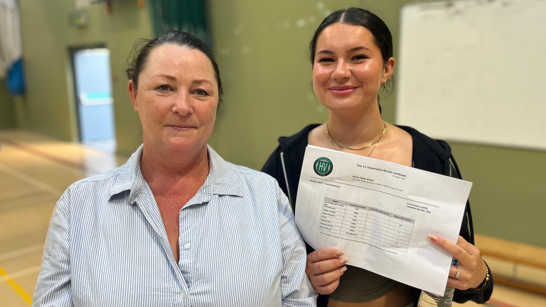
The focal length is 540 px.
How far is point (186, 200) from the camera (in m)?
0.94
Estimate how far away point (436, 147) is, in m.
1.02
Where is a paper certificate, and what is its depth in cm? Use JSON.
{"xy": [380, 214], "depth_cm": 91.4}
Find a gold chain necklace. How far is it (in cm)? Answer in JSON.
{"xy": [365, 147], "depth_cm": 107.6}
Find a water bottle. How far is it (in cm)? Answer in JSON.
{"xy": [437, 298], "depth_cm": 92.0}
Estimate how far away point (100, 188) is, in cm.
90.8
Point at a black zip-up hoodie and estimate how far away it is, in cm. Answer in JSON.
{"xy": [422, 160], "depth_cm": 102.1}
